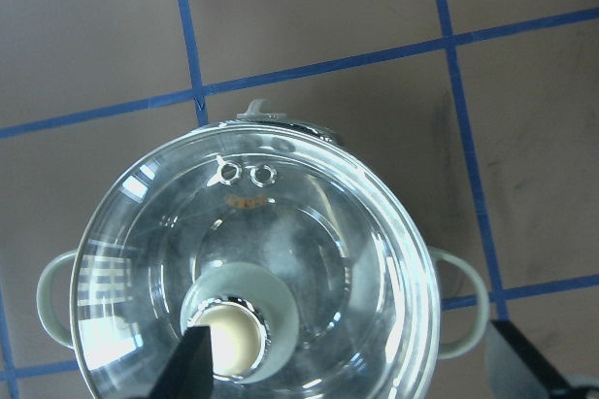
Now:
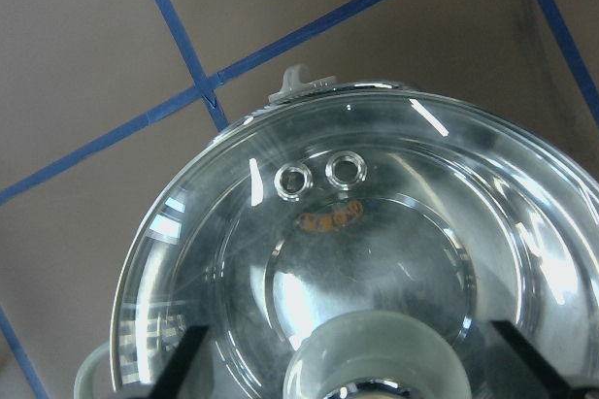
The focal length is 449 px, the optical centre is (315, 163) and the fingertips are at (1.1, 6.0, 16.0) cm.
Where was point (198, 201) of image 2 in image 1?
[166, 170]
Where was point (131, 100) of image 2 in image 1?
[140, 86]
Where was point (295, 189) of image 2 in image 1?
[229, 177]
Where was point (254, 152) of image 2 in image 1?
[212, 148]
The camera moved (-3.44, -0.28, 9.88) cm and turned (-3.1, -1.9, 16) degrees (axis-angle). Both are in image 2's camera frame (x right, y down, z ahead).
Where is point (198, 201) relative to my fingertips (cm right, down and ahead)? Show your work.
Same point in image 1: (166, 170)
Lens distortion: small, but the point shifts too little to triangulate reliably
Depth by eye ≈ 21.4 cm
Right of the camera = (x - centre x) × depth / focal length = (198 - 315) × 21.4 / 449 = -5.6 cm
Down from the camera = (y - centre y) × depth / focal length = (201 - 163) × 21.4 / 449 = 1.8 cm
From the fingertips = (right, down, depth) - fingertips = (-5.6, 1.8, 21.4) - (1.1, 6.0, 16.0) = (-6.7, -4.2, 5.4) cm
If I closed now, would that point be between the fingertips? no
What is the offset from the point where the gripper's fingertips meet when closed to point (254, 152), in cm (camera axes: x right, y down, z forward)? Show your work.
Same point in image 1: (212, 148)
Lens distortion: small
Corrected for the turn = (212, 148) rotated by (3.1, 1.9, -16) degrees = (224, 151)
Disparity in x = 224 - 254 = -30 px
Pixels from centre = 224 - 315 = -91 px
Depth = (focal length × move right - pixels from centre × move ahead) / disparity = (449 × (-3.44) - (-91) × 9.88) / (-30) = (-1544.56 - (-899.08)) / (-30) = -645.48 / (-30) = 21.5 cm
Right of the camera = (x - centre x) × depth / focal length = (254 - 315) × 21.5 / 449 = -2.9 cm
Down from the camera = (y - centre y) × depth / focal length = (152 - 163) × 21.5 / 449 = -0.5 cm
From the fingertips = (right, down, depth) - fingertips = (-2.9, -0.5, 21.5) - (1.1, 6.0, 16.0) = (-4.0, -6.5, 5.5) cm
If I closed now, would that point be between the fingertips? no
